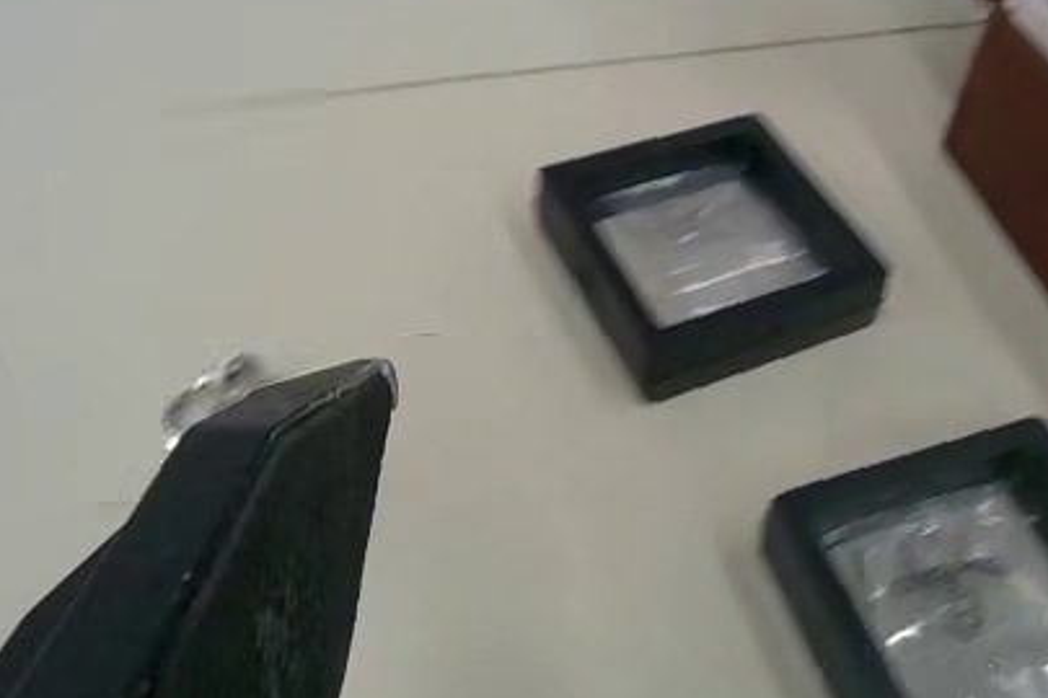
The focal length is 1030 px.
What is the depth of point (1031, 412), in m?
0.25
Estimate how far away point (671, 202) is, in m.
0.28
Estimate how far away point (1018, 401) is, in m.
0.25
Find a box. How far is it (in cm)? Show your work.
Pixel: (718, 267)
Endpoints: (583, 291), (826, 203)
Span in the image = √((826 − 583)² + (291 − 203)²) = 258 px
Real span ≈ 6.6 cm
Depth = focal length × real span ÷ span in the image = 1030 × 6.6 ÷ 258 = 26.3 cm
